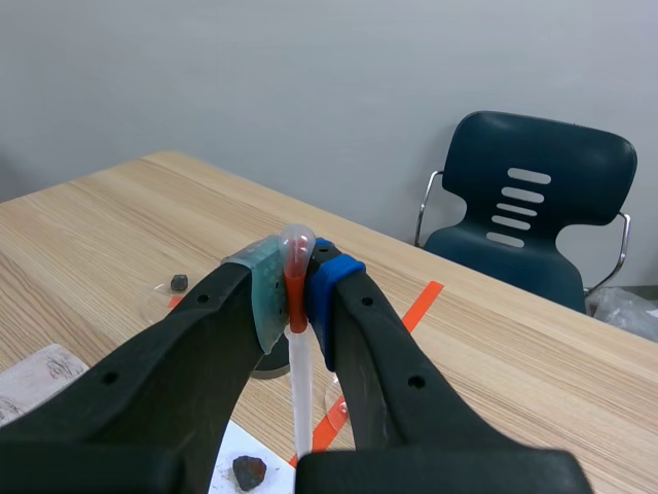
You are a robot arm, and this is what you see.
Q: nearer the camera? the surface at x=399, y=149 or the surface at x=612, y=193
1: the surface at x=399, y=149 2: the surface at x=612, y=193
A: 2: the surface at x=612, y=193
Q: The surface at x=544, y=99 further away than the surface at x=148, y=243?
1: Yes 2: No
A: 1: Yes
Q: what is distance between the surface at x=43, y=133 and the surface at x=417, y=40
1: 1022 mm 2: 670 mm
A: 1: 1022 mm
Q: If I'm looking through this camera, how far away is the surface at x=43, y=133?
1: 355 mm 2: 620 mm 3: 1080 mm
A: 3: 1080 mm
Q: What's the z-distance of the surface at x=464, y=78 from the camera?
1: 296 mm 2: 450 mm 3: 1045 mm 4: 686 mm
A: 3: 1045 mm
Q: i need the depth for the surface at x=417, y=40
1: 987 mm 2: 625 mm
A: 1: 987 mm
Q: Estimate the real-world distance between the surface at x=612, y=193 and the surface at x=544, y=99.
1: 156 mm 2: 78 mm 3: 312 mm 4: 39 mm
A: 3: 312 mm
